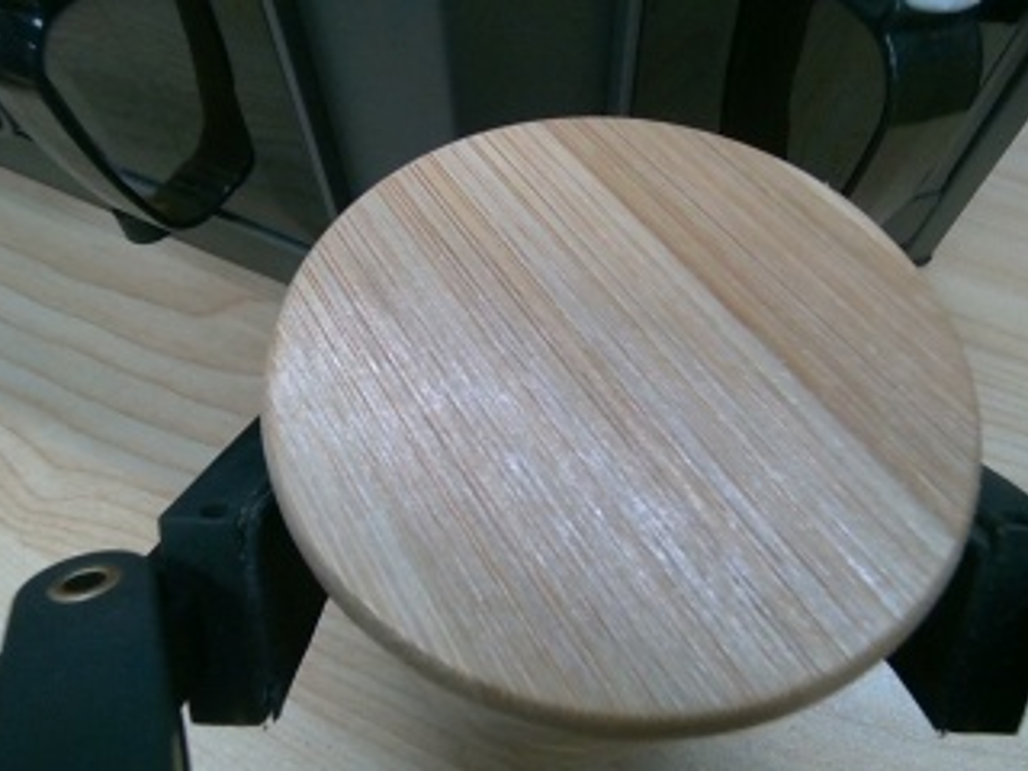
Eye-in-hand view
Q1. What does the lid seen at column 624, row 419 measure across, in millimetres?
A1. It measures about 68 mm.

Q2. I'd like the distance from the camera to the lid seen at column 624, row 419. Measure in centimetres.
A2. Depth: 6.6 cm.

